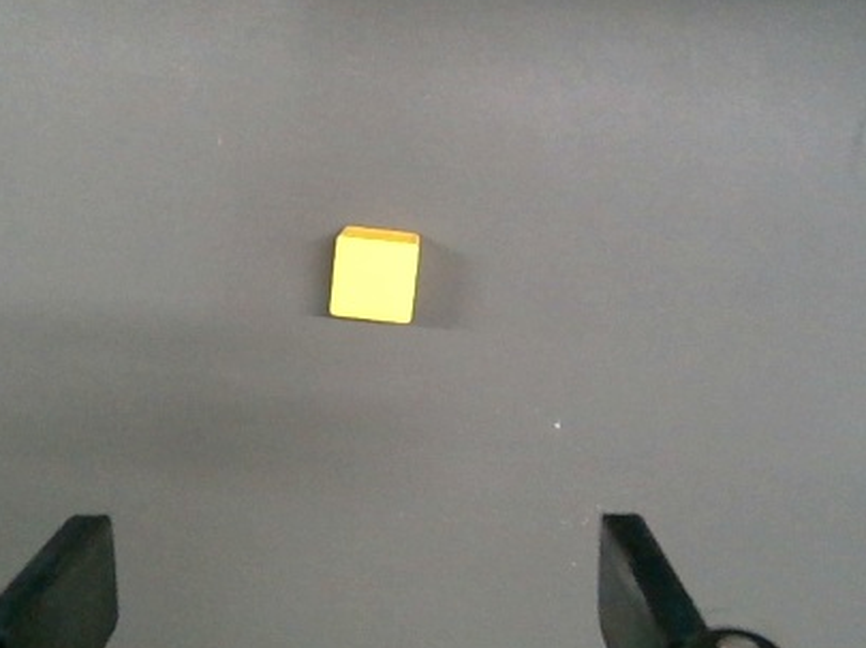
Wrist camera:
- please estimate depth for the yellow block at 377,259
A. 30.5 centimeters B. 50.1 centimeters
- B
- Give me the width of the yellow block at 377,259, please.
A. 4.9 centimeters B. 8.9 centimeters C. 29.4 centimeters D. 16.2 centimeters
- A
